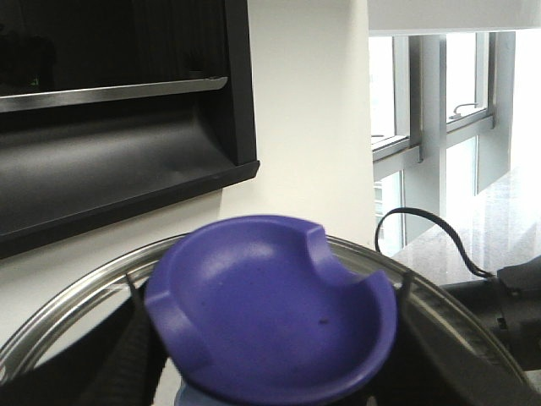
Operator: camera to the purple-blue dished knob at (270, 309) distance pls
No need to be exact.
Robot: 11 centimeters
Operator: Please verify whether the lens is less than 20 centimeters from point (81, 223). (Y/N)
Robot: N
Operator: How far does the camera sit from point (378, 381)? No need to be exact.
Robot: 11 centimeters
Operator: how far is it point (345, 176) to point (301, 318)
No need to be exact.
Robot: 72 centimeters
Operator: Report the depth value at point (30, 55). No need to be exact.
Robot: 36 centimeters
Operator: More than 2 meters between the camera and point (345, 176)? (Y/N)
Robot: N
